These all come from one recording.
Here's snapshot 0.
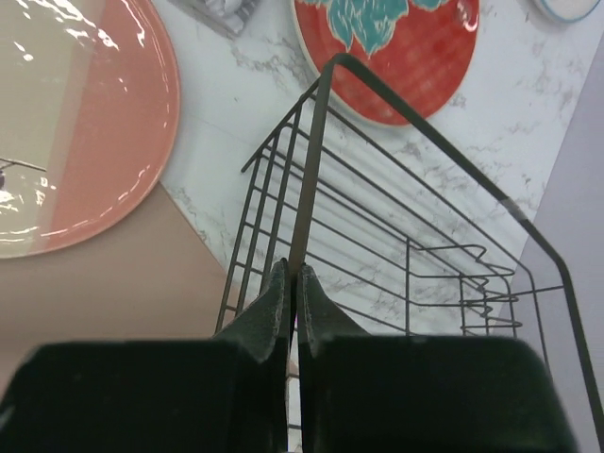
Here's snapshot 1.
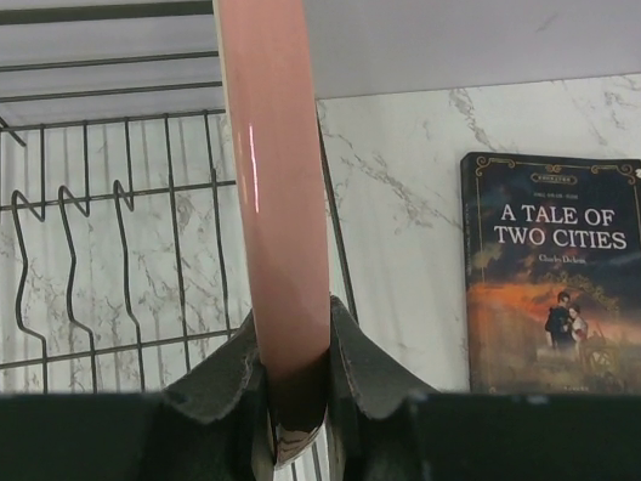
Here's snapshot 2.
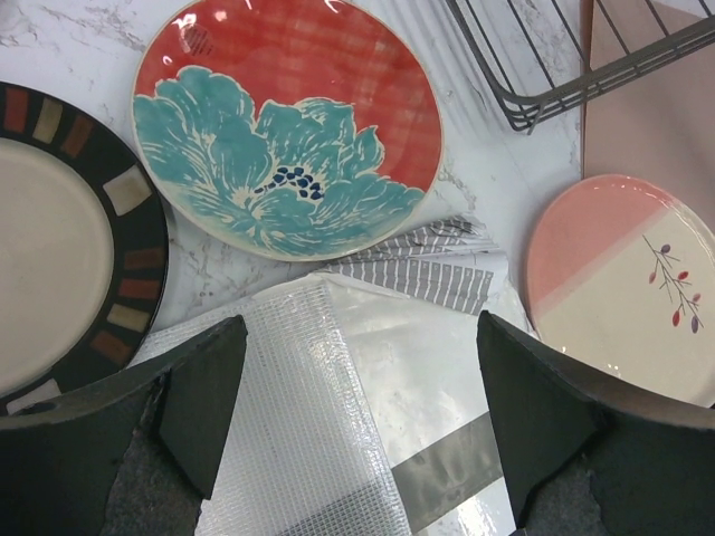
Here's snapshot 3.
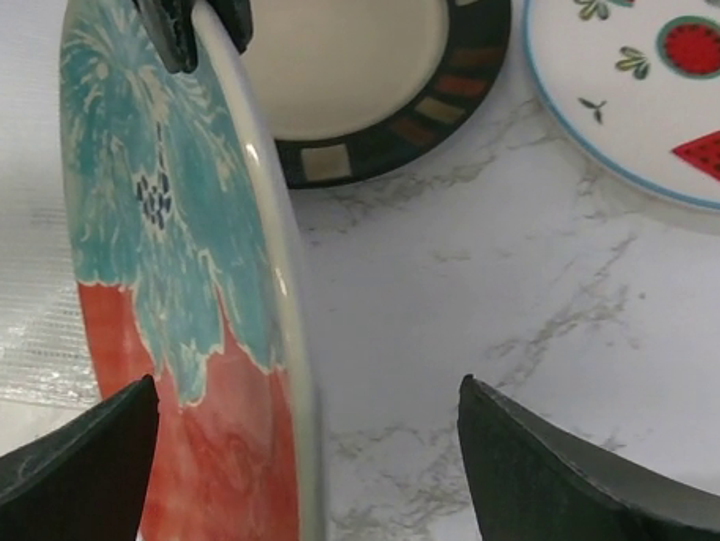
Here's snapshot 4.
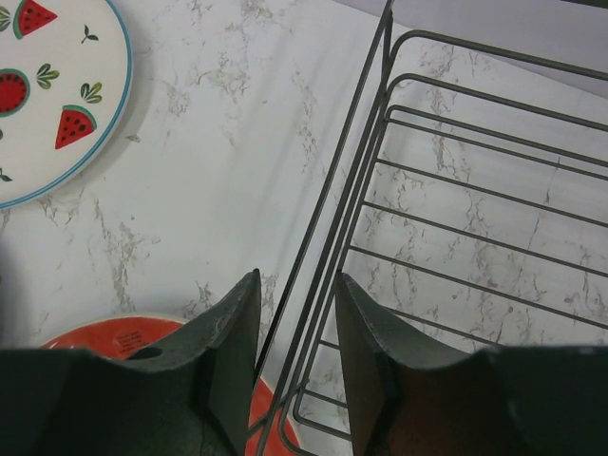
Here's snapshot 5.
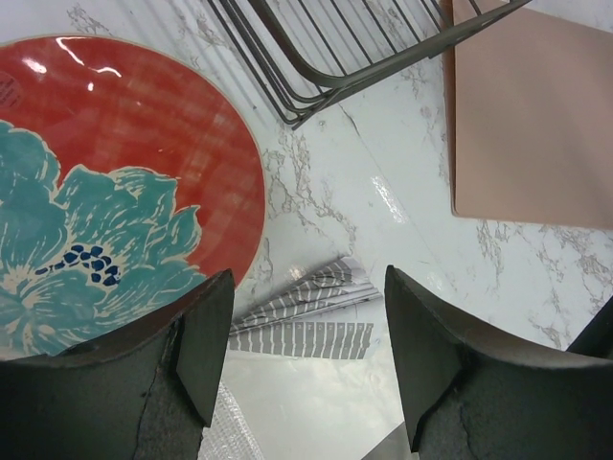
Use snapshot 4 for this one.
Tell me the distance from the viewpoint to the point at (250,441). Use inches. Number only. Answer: 8.5
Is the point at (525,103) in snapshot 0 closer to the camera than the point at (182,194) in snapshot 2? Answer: No
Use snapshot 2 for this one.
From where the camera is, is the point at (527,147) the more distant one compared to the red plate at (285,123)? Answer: Yes
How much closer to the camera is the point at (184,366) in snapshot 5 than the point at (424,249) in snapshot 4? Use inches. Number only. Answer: 6.4
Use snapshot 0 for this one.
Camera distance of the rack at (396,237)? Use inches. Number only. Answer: 15.8
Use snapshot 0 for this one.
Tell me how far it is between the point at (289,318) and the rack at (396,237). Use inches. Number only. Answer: 12.7
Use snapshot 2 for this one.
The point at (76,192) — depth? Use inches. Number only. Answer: 10.7
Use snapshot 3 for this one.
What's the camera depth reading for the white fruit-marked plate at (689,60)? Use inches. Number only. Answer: 14.0
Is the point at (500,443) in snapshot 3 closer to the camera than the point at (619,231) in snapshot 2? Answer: Yes
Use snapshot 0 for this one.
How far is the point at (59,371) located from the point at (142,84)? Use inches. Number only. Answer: 10.2
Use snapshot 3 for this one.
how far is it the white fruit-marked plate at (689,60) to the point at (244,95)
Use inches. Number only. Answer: 13.0
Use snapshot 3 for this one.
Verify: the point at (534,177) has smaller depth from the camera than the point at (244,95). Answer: No
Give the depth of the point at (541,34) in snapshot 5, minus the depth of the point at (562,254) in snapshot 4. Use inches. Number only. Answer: 7.0
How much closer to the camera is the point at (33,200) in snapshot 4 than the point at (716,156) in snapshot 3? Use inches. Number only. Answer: 2.3
